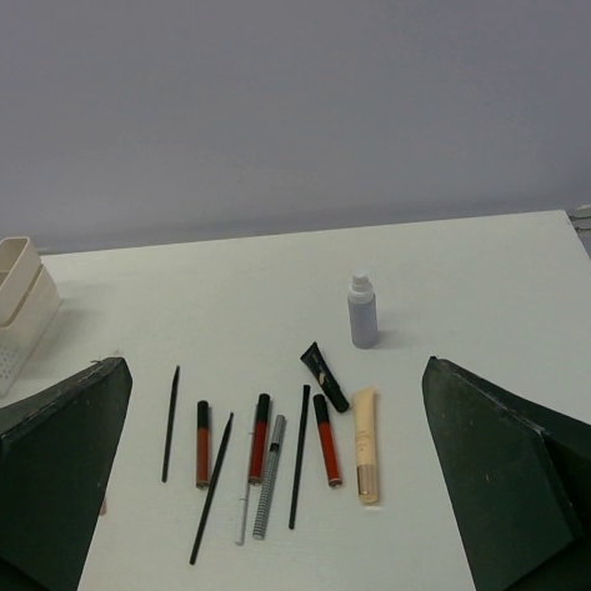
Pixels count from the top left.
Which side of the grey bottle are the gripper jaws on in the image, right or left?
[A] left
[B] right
[A] left
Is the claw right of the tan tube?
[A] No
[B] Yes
[A] No
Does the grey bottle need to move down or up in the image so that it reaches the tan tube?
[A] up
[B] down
[B] down
